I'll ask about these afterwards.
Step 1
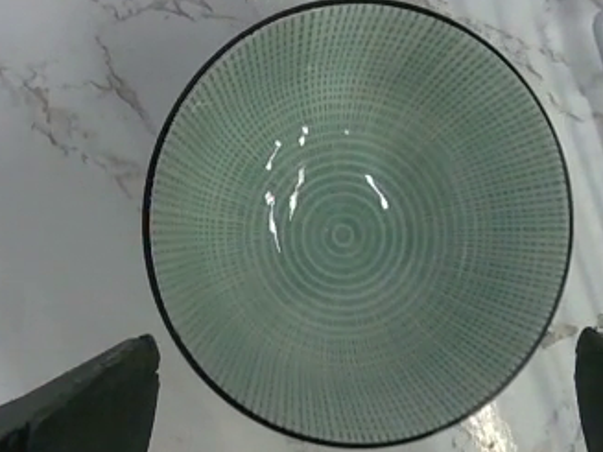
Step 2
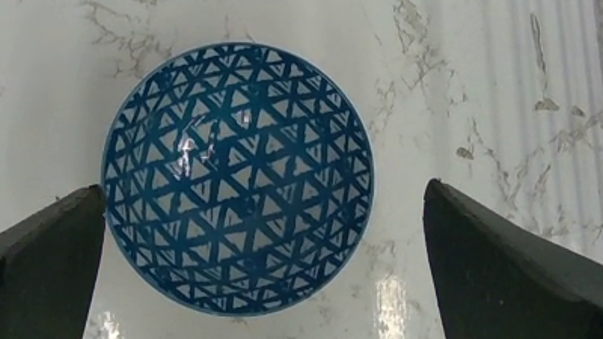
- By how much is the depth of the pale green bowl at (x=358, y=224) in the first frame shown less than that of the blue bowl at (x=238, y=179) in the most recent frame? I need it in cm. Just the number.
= 7.3
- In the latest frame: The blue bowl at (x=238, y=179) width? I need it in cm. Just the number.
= 11.6
